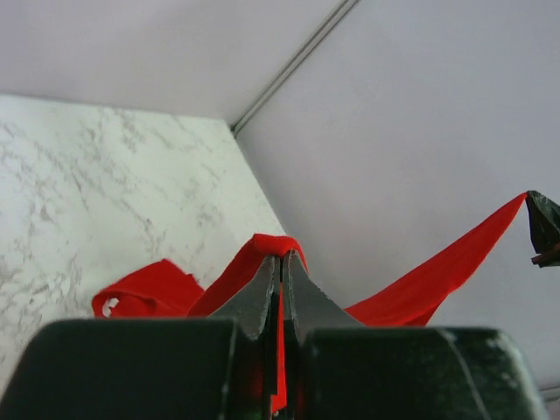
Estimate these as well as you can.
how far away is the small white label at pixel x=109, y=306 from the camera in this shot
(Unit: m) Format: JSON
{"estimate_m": 0.585}
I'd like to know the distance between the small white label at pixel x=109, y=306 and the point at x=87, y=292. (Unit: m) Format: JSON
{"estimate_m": 0.043}
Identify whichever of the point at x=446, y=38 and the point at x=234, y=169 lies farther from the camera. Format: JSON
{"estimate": "point at x=234, y=169"}
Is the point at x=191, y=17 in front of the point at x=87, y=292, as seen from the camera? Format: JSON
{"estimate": false}
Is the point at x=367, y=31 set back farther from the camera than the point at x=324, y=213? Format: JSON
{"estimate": false}
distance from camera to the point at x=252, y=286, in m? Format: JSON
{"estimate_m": 0.100}
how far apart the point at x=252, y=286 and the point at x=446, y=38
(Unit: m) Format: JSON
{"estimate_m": 0.891}
